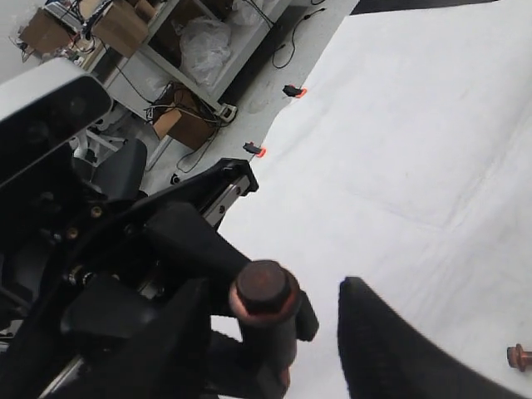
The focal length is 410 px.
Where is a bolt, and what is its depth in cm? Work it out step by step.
Position in the image: (519, 359)
Endpoints: (519, 344), (519, 369)
Size in the image = 369 - 344 = 25 px
Real size ≈ 1.8 cm
Depth = focal length * real size / size in the image = 410 * 1.8 / 25 = 29.5 cm
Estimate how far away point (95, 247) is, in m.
0.138
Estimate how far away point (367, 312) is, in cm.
9.4
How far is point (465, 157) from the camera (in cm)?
42.3
